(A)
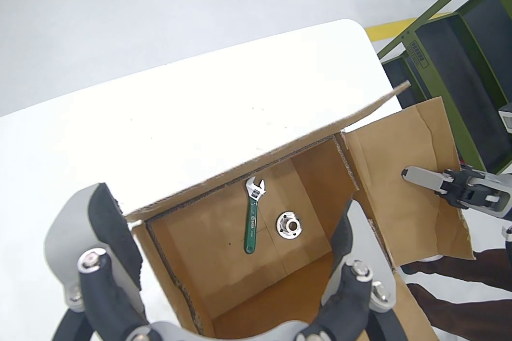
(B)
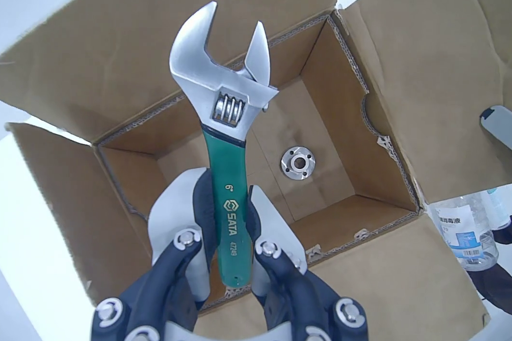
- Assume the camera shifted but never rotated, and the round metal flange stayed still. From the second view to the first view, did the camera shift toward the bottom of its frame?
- no
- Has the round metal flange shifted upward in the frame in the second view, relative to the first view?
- yes
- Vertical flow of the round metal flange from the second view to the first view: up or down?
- down
